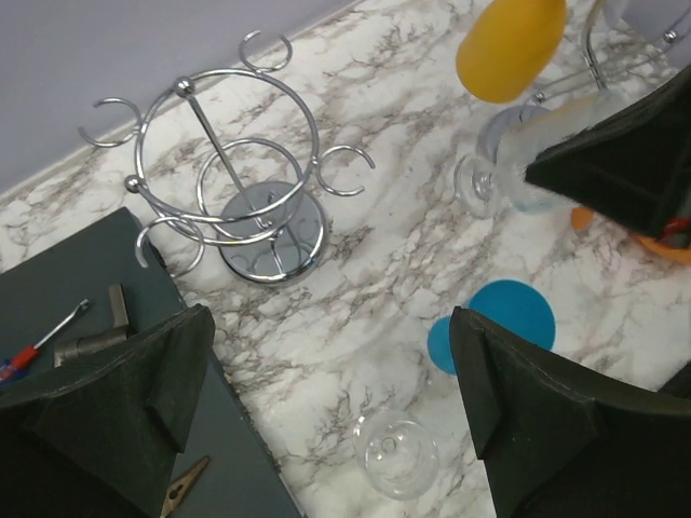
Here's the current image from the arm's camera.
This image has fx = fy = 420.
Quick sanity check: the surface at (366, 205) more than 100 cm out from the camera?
Nope
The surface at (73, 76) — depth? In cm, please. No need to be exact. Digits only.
52
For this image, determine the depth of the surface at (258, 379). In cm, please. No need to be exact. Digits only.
51
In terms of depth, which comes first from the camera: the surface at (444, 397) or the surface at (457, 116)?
surface at (444, 397)
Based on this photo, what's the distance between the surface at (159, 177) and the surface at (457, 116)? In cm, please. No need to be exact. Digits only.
44
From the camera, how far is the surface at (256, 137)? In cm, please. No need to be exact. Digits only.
61
